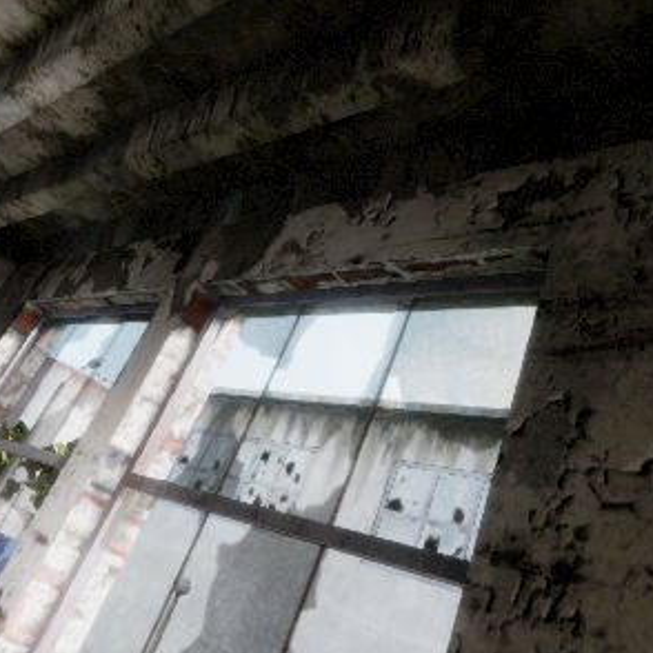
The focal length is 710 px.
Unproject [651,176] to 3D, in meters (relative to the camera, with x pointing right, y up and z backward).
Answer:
(0.84, 0.39, -1.76)

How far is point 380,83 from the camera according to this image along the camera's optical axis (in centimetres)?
203

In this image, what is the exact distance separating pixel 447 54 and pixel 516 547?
3.98 ft

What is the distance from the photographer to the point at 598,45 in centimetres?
180

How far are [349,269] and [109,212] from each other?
2189 mm

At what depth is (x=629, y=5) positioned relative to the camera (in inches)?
58.2

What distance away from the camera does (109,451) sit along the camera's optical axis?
9.53ft

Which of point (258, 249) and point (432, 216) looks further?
point (258, 249)

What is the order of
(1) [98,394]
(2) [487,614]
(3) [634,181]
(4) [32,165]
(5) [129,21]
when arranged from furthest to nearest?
(1) [98,394]
(4) [32,165]
(5) [129,21]
(3) [634,181]
(2) [487,614]

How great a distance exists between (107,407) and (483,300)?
1.64m

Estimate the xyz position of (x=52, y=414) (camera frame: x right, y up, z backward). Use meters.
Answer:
(-27.29, -7.82, -75.80)

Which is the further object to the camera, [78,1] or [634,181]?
[78,1]

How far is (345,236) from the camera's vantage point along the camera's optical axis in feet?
8.44

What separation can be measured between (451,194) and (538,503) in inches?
42.6

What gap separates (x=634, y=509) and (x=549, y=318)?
0.51 metres

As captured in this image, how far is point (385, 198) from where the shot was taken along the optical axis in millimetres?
2530

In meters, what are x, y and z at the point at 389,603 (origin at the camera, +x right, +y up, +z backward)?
(1.21, -4.83, -14.15)

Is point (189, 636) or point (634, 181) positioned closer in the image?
point (634, 181)

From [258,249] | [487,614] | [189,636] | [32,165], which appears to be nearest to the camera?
[487,614]

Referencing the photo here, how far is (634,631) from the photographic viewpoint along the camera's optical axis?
131 cm

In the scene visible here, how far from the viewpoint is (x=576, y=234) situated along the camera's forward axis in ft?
6.01

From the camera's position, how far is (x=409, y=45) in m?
1.87

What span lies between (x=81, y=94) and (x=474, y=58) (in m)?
2.01
